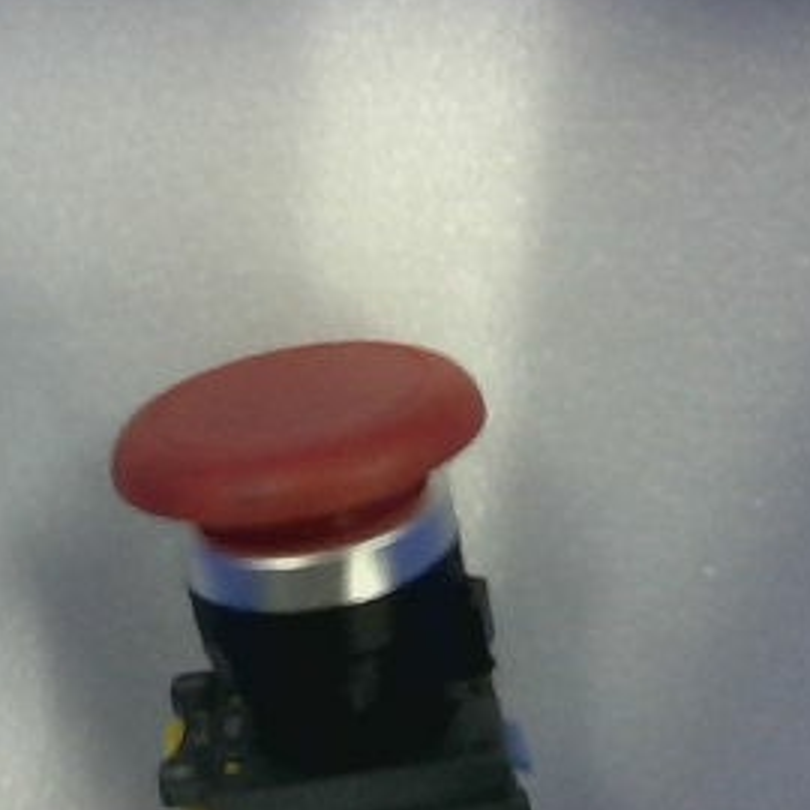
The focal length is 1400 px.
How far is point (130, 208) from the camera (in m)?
0.162
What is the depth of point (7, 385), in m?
0.167
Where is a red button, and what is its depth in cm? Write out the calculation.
Location: (301, 448)
Edge pixels: (114, 475), (482, 423)
Span in the image = sqrt((482 - 114)**2 + (475 - 423)**2) = 372 px
True span ~ 3.9 cm
Depth = focal length * true span / span in the image = 1400 * 3.9 / 372 = 14.7 cm
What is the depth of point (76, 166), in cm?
16.1
